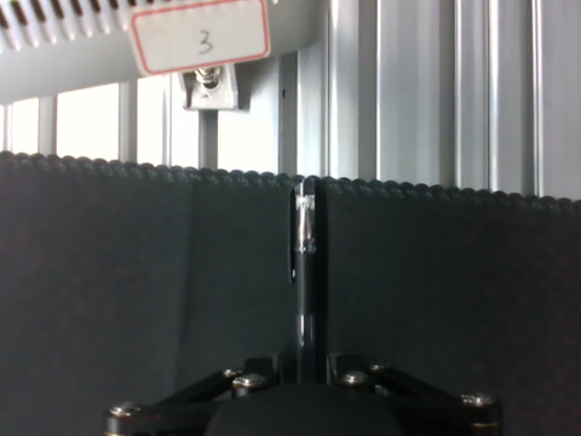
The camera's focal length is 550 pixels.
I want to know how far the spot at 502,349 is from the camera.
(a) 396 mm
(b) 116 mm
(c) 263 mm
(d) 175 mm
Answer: c
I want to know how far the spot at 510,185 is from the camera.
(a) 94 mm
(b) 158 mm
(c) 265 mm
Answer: c
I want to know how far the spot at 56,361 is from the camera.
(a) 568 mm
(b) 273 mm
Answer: b
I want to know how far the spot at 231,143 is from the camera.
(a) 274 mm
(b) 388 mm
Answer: a
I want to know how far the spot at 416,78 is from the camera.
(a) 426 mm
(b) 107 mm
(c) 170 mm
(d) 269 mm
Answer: d
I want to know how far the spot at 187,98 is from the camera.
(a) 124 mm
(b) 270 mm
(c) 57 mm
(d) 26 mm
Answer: b
